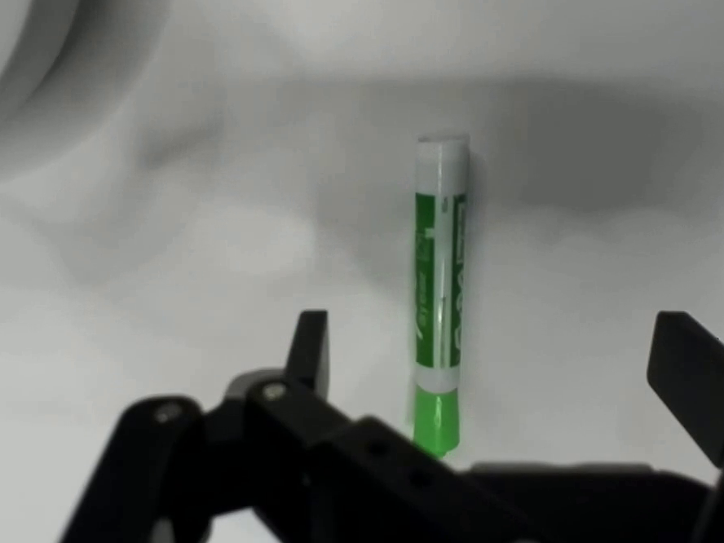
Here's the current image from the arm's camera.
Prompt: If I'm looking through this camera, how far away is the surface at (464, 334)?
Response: Maybe 23.8 centimetres.

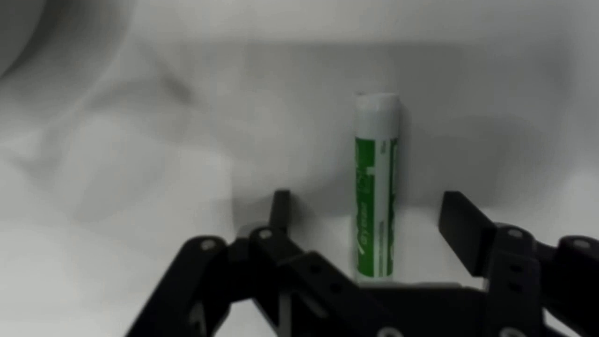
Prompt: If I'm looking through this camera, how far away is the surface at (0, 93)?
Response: Maybe 15.4 centimetres.

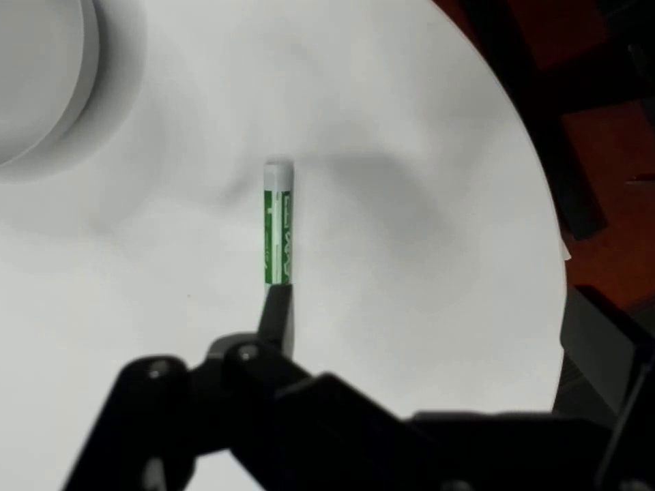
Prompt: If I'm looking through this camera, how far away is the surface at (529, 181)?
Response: Maybe 34.1 centimetres.

